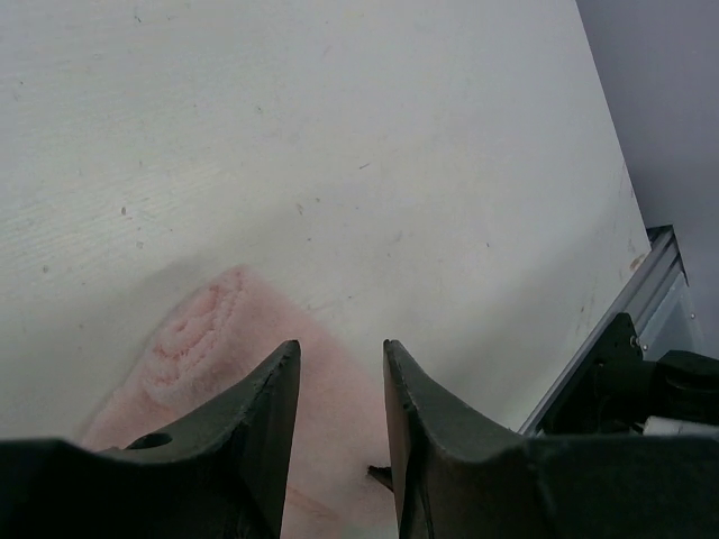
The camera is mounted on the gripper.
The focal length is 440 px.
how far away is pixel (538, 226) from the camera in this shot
437 millimetres
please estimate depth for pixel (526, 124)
436 millimetres
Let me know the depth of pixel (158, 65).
235 millimetres
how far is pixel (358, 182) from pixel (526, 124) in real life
224 millimetres
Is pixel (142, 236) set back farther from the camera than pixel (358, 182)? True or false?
False
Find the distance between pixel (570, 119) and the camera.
485 millimetres
